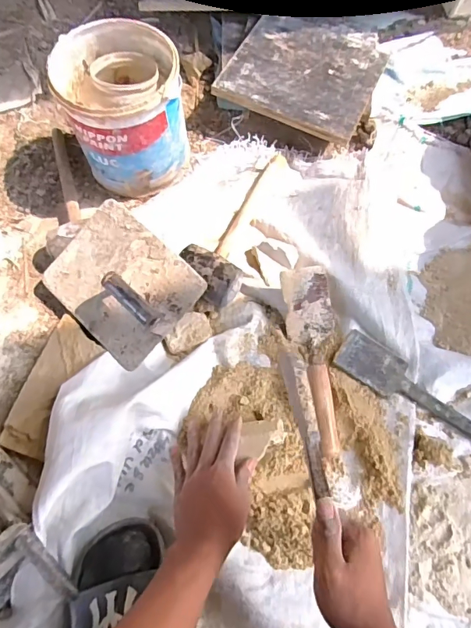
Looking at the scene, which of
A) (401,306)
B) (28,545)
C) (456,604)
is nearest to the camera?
(28,545)

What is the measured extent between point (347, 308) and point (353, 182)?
0.225m

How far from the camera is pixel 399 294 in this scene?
0.674m

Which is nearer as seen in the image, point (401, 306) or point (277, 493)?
point (277, 493)

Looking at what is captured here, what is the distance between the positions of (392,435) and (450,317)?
20.2 cm

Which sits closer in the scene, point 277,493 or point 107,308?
point 277,493

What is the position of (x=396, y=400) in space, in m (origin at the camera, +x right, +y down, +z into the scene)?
(0.229, 0.124, 0.624)

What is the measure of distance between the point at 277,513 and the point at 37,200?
63.2 centimetres

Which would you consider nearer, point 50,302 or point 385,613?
point 385,613

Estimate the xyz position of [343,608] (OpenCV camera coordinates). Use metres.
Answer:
(0.093, 0.253, 0.376)

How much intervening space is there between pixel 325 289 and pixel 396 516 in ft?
1.048

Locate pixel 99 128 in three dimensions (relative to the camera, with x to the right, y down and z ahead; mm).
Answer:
(-189, -258, 609)

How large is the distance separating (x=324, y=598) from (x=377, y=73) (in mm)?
815

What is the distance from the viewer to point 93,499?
1.748 ft

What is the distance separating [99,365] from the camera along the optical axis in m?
0.615

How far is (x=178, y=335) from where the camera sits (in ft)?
2.120

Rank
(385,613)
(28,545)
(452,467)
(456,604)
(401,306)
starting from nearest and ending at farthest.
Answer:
(385,613)
(28,545)
(456,604)
(452,467)
(401,306)

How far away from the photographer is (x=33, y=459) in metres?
0.600

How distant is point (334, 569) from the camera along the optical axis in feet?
1.282

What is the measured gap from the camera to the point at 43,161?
2.602ft

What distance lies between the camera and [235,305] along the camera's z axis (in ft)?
2.258

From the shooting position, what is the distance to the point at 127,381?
0.606 meters

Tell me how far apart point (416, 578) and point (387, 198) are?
22.01 inches
